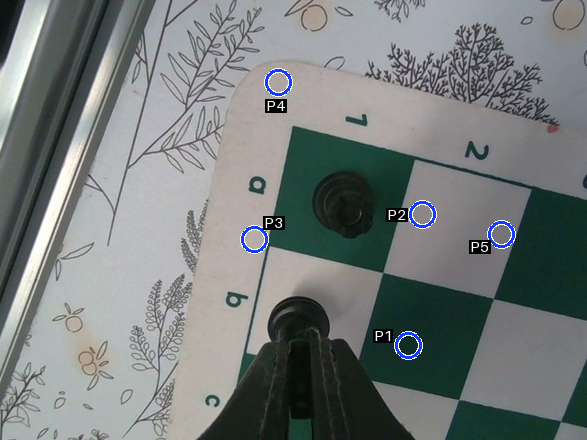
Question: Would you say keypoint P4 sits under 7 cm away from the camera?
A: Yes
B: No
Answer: B: No

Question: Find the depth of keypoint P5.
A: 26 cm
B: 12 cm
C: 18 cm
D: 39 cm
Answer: B: 12 cm

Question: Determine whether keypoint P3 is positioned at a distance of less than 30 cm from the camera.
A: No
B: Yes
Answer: B: Yes

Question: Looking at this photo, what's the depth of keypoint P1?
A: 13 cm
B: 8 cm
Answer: A: 13 cm

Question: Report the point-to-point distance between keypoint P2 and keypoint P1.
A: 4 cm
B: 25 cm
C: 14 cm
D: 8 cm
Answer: A: 4 cm

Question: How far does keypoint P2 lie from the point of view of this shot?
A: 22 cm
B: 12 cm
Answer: B: 12 cm

